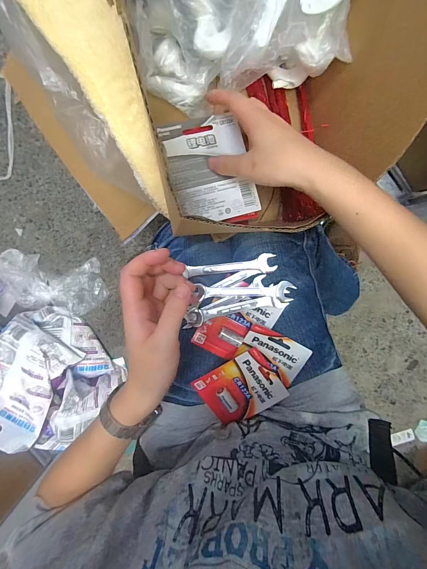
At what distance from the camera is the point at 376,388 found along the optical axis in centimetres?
84.6

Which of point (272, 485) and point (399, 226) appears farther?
point (272, 485)

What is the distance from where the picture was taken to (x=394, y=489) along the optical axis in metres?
0.293

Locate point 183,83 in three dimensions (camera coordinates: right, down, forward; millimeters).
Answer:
(-33, -225, 319)

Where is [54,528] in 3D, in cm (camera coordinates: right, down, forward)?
(-14.3, 22.0, 25.7)

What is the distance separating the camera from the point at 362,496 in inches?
9.63

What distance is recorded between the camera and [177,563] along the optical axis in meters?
0.239

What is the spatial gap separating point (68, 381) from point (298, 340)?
63.2cm

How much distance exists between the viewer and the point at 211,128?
0.311 metres

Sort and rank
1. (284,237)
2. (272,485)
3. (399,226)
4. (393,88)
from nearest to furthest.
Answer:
(399,226)
(393,88)
(272,485)
(284,237)

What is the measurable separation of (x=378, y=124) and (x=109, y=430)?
1.259ft

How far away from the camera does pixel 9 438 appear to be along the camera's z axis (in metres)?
0.708

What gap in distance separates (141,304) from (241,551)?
21.1cm

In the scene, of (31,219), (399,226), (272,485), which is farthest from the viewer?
(31,219)

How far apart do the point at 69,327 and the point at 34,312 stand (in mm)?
124

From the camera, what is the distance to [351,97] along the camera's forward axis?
294 mm

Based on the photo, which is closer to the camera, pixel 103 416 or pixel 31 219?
pixel 103 416

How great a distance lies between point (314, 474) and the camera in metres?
0.291

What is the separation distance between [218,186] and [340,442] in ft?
1.286

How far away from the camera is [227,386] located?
1.345ft

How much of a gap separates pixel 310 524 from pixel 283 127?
348mm

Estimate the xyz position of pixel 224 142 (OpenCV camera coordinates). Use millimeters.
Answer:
(12, -154, 310)
